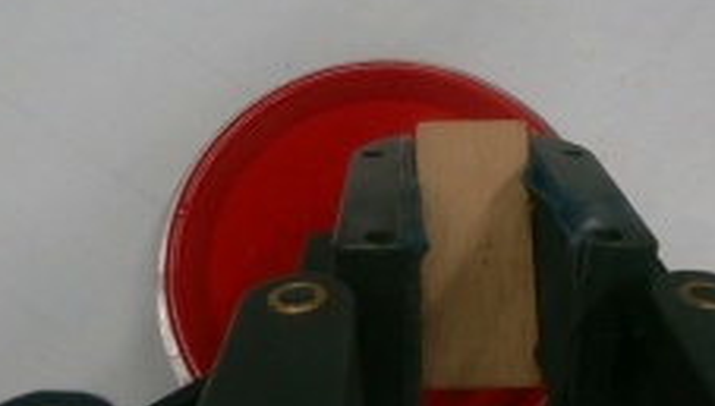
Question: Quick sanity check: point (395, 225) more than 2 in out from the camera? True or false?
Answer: True.

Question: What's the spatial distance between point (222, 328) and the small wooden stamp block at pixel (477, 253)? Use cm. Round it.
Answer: About 5 cm.

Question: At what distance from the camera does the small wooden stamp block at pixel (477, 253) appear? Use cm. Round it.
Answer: About 10 cm.

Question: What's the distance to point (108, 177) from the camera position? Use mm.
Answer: About 144 mm.

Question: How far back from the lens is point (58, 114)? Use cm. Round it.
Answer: About 15 cm.

